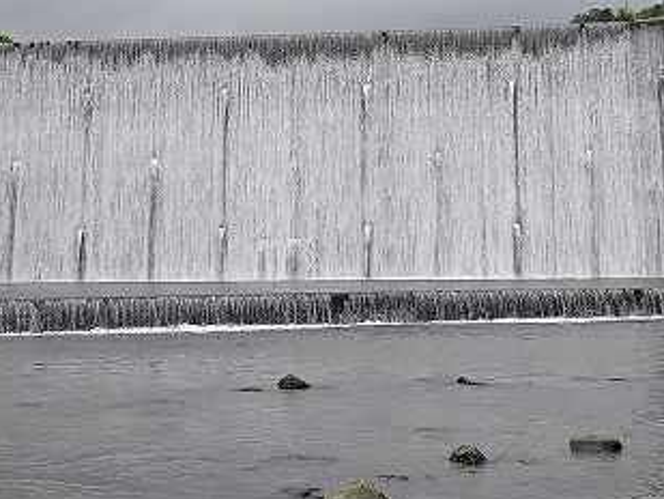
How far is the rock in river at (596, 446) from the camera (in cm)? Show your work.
Opposite edges: (568, 443), (625, 446)
True size ≈ 39.3 cm
Apparent size = sqrt((625 - 568)^2 + (446 - 443)^2) = 57 px
Focal length ≈ 1040 px
Distance = focal length * true size / apparent size = 1040 * 39.3 / 57 = 717.1 cm
